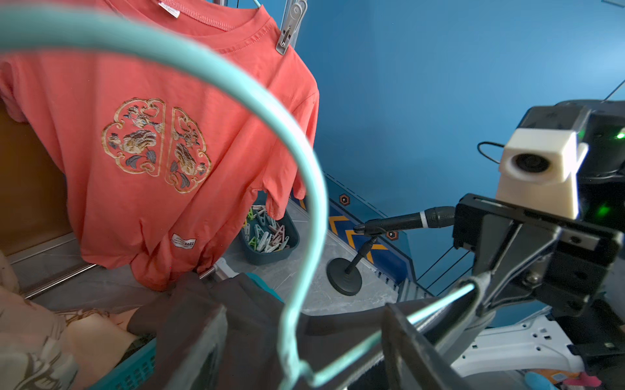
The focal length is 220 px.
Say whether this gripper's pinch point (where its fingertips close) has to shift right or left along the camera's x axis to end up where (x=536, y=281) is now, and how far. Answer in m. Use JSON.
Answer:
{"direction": "right", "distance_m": 0.178}

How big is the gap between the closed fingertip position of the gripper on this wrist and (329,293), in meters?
0.57

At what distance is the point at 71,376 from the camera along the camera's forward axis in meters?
0.29

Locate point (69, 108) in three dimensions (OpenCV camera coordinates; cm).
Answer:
(-31.5, -10.4, 29.0)

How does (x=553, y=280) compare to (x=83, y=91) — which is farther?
(x=83, y=91)

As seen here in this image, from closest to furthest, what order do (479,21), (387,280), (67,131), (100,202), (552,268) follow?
(552,268) → (67,131) → (100,202) → (479,21) → (387,280)

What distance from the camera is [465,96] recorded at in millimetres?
527

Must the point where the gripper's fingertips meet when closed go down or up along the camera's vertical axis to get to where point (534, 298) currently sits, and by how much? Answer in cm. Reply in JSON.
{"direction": "down", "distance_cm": 3.3}

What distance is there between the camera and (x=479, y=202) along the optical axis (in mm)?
215

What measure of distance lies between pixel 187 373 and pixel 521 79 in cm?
69.8

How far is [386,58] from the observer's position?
23.45 inches

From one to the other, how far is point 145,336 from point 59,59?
1.300 ft

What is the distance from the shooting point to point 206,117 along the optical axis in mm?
312

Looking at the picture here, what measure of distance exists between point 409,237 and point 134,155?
0.75 m

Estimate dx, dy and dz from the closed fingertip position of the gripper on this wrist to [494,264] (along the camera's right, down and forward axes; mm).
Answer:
(145, 2, 73)

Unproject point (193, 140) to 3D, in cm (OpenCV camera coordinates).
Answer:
(-16.8, -7.2, 32.8)

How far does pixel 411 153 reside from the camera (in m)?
0.64

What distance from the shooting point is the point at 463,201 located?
0.734 ft

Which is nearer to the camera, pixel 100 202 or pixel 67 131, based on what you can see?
pixel 67 131

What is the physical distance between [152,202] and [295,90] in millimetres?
315

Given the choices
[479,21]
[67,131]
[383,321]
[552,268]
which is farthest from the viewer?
[479,21]

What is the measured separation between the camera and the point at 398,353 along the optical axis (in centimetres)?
7.1

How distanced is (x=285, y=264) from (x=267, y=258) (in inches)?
2.56

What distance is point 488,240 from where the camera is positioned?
0.595 ft

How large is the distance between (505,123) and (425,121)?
16.4cm

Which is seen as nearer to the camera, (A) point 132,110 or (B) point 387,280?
(A) point 132,110

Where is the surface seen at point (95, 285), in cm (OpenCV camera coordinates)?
(-42.8, 18.0, 44.5)
